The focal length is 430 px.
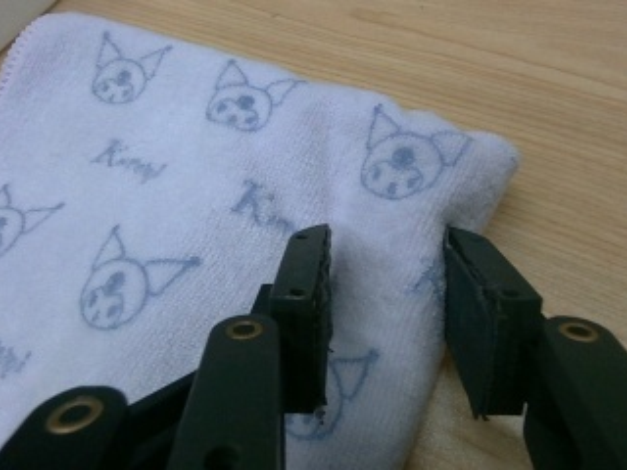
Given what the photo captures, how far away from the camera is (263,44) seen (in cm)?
18.2

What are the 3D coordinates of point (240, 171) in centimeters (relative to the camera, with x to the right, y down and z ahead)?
(-1.8, -1.6, 11.0)

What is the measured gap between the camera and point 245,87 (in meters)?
0.124

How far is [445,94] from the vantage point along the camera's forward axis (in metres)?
0.145

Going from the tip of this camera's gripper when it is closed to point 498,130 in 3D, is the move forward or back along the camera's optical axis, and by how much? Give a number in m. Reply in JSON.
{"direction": "forward", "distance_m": 0.022}

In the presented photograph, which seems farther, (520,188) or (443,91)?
(443,91)

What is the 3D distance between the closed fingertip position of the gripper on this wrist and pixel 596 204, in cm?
6.4

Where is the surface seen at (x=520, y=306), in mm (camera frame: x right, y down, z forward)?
(32, 11, 64)

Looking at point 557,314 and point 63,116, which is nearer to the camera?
point 557,314

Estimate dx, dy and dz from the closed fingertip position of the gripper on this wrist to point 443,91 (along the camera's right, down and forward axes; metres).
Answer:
(0.028, -0.057, 0.035)

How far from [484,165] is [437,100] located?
0.057 metres

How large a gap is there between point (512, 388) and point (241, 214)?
0.068m

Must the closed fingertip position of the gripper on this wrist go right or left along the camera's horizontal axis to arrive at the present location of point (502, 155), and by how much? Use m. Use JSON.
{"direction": "right", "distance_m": 0.026}

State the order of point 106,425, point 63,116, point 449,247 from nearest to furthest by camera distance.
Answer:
point 106,425 → point 449,247 → point 63,116

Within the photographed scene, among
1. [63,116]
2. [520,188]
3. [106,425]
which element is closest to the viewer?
[106,425]

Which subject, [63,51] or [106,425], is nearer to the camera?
[106,425]

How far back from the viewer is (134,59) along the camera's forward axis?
14.5 cm

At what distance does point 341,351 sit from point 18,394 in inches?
3.00

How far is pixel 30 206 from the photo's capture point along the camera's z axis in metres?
0.128

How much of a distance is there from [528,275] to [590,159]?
4.3 cm

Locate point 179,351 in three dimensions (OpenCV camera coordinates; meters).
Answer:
(-0.026, 0.023, 0.085)

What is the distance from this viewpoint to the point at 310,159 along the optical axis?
0.352 ft

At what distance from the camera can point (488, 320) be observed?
67 millimetres

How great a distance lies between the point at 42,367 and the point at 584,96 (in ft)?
0.559

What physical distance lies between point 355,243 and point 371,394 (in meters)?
0.031

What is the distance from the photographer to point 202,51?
0.452 feet

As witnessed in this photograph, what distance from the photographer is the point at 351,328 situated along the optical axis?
82 mm
